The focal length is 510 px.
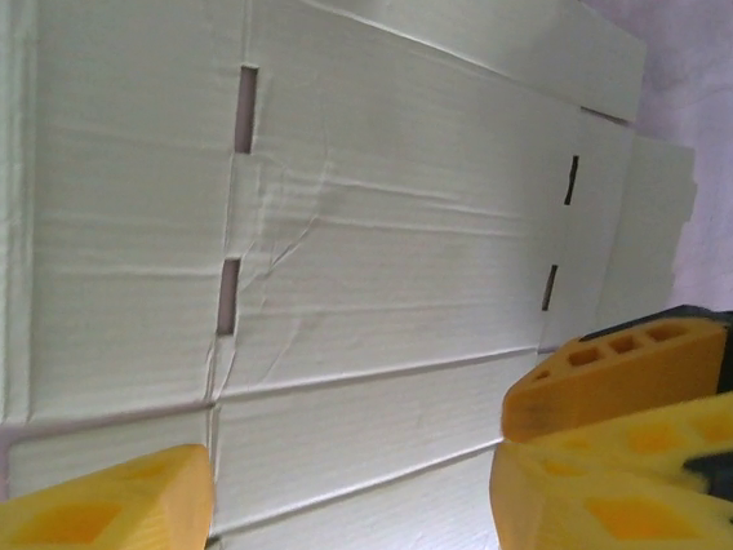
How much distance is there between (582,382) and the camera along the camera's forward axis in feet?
0.458

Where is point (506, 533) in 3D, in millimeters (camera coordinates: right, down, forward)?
(24, 44, 86)

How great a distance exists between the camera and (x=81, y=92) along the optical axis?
97 mm

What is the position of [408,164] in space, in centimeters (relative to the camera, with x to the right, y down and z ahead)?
(1.3, -3.3, 15.5)

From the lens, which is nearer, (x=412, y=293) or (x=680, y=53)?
(x=412, y=293)

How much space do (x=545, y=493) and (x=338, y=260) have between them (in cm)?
8.9

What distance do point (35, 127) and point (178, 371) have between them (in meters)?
0.061

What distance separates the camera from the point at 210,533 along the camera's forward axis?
136mm

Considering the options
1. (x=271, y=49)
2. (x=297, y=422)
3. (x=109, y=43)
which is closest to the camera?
(x=109, y=43)

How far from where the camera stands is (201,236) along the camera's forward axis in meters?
0.118

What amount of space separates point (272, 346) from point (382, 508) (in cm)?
8.3

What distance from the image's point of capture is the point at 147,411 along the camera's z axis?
11.8 centimetres

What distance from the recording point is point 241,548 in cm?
14.4

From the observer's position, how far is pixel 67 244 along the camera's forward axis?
101mm

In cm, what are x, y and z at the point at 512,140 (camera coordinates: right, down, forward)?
(5.2, -4.8, 18.4)

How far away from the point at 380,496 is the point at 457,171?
11.5 centimetres

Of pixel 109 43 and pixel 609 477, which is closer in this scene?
pixel 609 477

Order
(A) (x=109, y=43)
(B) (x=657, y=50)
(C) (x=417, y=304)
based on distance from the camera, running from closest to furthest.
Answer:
1. (A) (x=109, y=43)
2. (C) (x=417, y=304)
3. (B) (x=657, y=50)

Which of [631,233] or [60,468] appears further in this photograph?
[631,233]

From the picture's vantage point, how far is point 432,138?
0.159 metres

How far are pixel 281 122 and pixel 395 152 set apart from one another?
3.9cm

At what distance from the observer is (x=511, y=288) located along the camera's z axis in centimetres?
20.2

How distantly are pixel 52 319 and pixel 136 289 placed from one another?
0.058 ft
